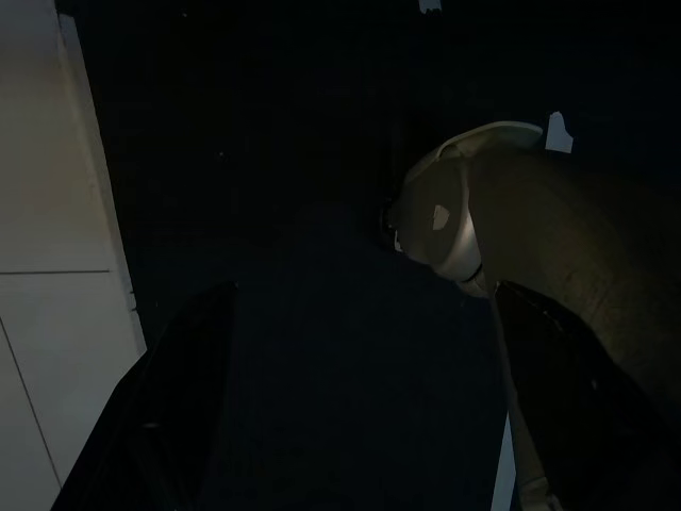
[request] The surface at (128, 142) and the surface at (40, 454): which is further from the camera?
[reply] surface at (40, 454)
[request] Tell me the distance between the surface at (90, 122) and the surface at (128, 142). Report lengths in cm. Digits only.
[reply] 5.5
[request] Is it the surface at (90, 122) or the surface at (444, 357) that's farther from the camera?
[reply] surface at (444, 357)
